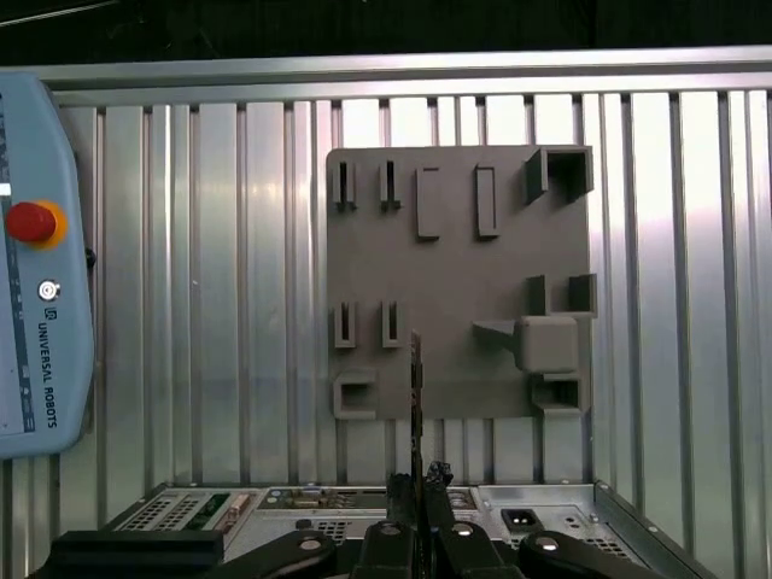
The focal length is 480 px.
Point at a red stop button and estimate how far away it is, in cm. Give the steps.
Position in the image: (30, 222)
Edge pixels: (30, 203), (30, 241)
Apparent size = 241 - 203 = 38 px
Physical size ~ 2.8 cm
Distance from the camera = focal length * physical size / apparent size = 480 * 2.8 / 38 = 35.4 cm
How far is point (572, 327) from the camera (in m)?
0.24
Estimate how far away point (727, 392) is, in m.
0.38
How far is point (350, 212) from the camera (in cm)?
38.1
